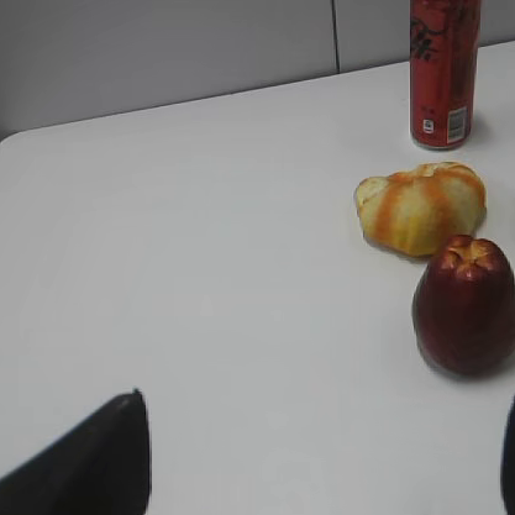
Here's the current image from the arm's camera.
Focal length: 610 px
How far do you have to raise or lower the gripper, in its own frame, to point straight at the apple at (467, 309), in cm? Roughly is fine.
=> down: 7
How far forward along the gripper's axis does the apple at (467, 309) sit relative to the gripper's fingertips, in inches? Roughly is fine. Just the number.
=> 8
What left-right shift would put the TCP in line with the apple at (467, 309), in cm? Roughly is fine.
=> right: 9
